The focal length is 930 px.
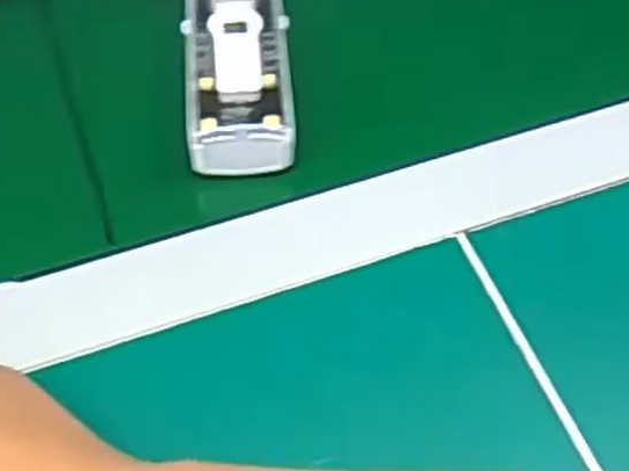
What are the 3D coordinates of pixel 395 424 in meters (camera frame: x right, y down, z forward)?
(0.031, 0.073, 0.366)

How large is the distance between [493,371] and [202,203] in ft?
0.50

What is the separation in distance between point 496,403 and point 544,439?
2.2 cm

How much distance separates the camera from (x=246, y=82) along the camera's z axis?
1.366ft

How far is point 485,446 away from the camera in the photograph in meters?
0.36

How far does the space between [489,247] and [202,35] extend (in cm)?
16.6

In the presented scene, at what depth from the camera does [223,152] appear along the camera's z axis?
1.333ft

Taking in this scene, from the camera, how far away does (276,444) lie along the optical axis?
0.35 m

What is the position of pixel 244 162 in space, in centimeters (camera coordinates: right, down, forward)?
(-3.1, -3.2, 40.9)

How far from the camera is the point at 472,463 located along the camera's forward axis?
360 millimetres

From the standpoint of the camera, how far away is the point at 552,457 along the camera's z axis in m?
0.36

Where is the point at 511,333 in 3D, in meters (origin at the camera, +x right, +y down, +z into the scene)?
(0.079, 0.039, 0.383)

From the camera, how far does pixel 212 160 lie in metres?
0.41

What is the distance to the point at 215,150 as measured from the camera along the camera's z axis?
406 mm

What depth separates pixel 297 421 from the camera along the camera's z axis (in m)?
0.36
